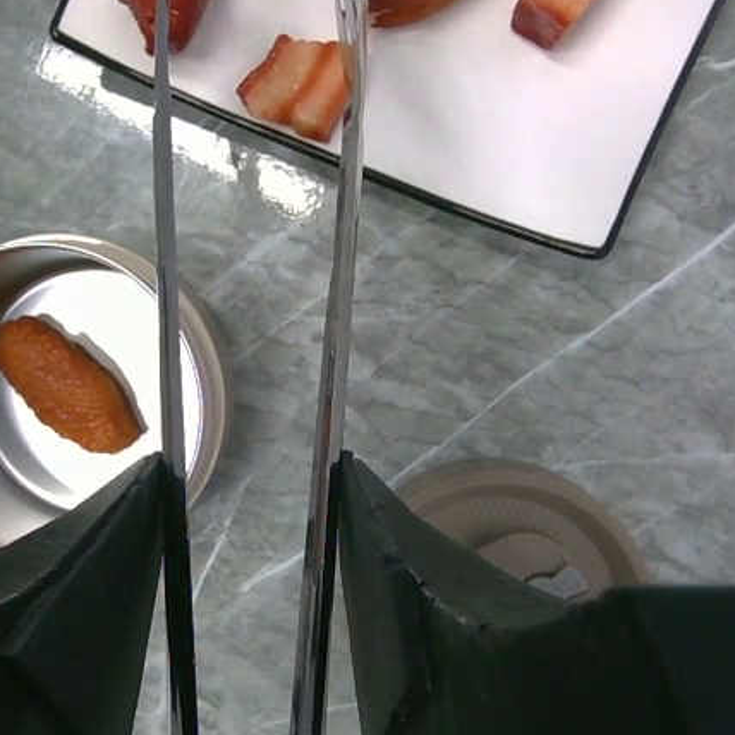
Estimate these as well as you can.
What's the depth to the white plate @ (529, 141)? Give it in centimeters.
Estimated at 23.7 cm.
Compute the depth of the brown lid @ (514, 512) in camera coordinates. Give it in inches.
The brown lid @ (514, 512) sits about 10.0 in away.
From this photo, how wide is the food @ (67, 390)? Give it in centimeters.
Probably around 3.2 cm.
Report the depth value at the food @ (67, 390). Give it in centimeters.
I'd say 25.6 cm.
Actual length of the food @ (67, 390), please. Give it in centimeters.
Roughly 6.7 cm at its longest.
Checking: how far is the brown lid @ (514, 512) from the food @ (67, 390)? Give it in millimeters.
About 175 mm apart.
